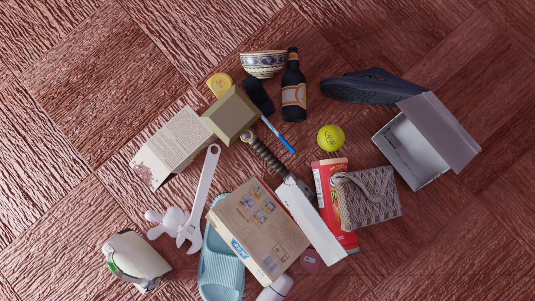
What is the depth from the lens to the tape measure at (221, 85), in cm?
96.3
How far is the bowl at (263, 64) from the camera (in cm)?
92.9
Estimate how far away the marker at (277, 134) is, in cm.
93.7
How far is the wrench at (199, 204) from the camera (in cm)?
92.9
